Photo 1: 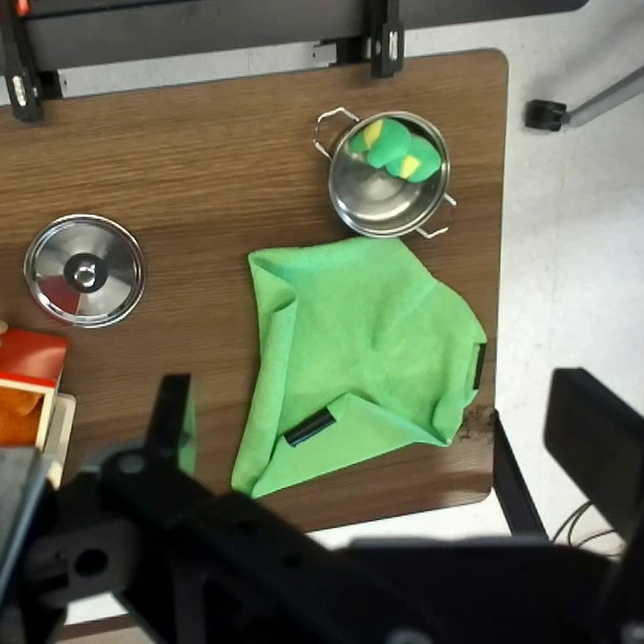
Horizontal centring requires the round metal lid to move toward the right.
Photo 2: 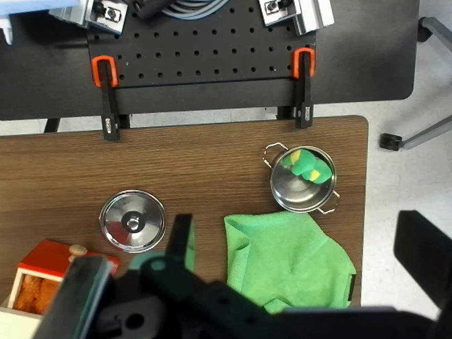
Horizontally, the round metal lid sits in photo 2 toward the left.
